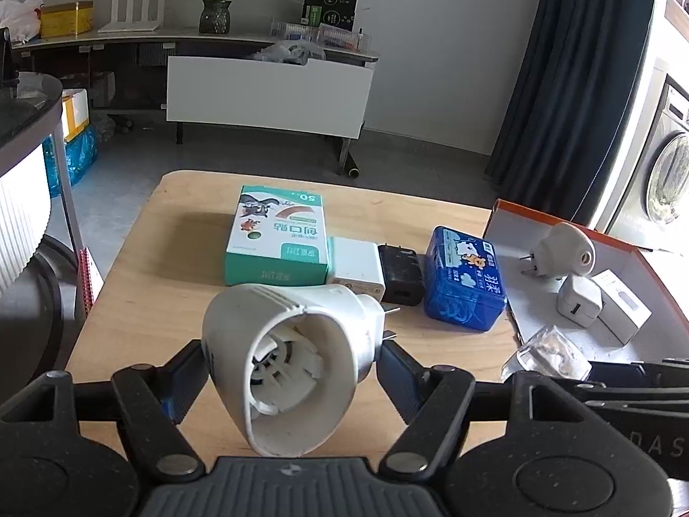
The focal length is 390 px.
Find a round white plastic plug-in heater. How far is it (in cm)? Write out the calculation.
Location: (285, 363)
Opposite edges: (210, 370), (369, 370)
Span in the image = 369 − 210 = 159 px
True span ≈ 4.9 cm
Depth = focal length × true span / span in the image = 390 × 4.9 / 159 = 12.0 cm
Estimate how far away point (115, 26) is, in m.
1.113
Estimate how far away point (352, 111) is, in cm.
108.0
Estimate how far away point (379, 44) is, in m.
1.329
